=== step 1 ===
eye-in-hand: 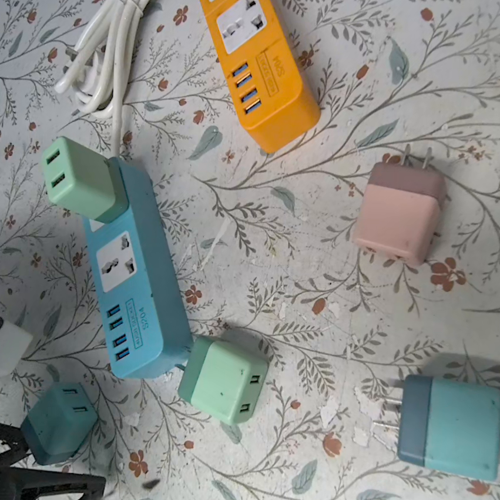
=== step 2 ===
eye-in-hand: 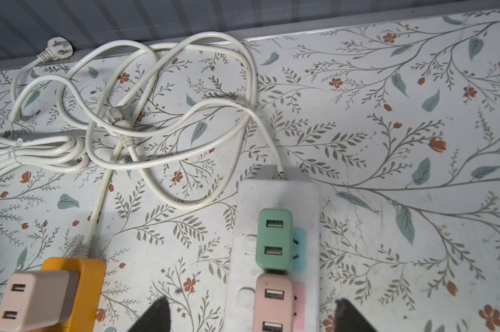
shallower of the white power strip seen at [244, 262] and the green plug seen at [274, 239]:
the green plug
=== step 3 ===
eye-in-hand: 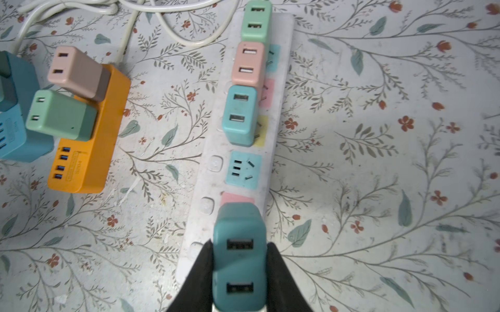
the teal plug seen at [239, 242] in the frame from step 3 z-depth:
3 inches
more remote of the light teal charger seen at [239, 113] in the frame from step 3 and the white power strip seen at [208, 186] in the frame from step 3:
the white power strip
